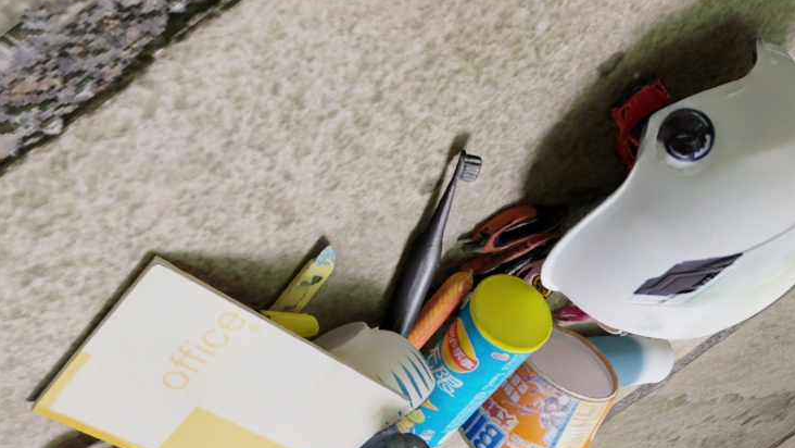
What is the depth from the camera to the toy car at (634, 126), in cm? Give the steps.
Edge pixels: (661, 80), (616, 153)
Real size parallel to the image plane ≈ 6.7 cm
Apparent size = sqrt((661 - 616)^2 + (153 - 80)^2) = 86 px
Focal length ≈ 1000 px
Distance from the camera = focal length * real size / apparent size = 1000 * 6.7 / 86 = 77.9 cm
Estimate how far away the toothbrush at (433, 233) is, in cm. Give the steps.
Edge pixels: (467, 153), (392, 331)
Real size parallel to the image plane ≈ 14.7 cm
Apparent size = sqrt((467 - 392)^2 + (331 - 153)^2) = 193 px
Distance from the camera = focal length * real size / apparent size = 1000 * 14.7 / 193 = 76.2 cm
